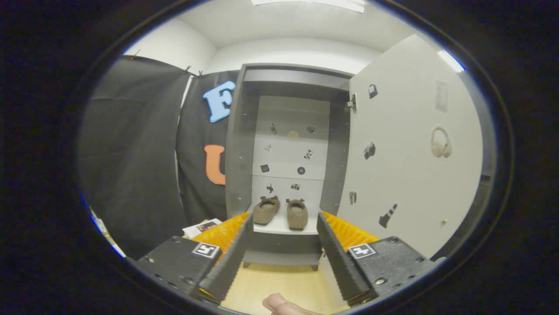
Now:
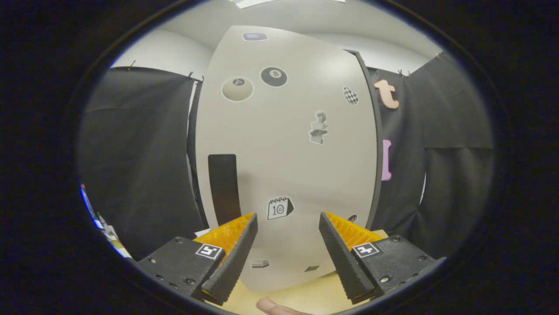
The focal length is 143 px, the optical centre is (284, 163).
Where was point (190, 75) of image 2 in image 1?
[187, 69]
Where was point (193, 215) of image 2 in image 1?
[177, 209]
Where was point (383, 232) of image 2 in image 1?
hidden
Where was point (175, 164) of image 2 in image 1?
[163, 159]
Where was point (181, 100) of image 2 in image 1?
[175, 94]
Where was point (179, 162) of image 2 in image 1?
[167, 157]
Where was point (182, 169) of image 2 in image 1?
[169, 164]
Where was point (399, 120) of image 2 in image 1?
hidden
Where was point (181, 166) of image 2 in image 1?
[168, 161]
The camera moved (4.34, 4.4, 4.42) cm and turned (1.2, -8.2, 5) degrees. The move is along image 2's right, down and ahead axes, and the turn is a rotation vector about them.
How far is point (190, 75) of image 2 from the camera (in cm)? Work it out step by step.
Same point in image 1: (187, 69)
Lens distortion: too large to triangulate
Depth by eye ≈ 81.0 cm
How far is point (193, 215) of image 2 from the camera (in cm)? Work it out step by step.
Same point in image 1: (177, 209)
Lens distortion: too large to triangulate
Depth by eye ≈ 91.9 cm
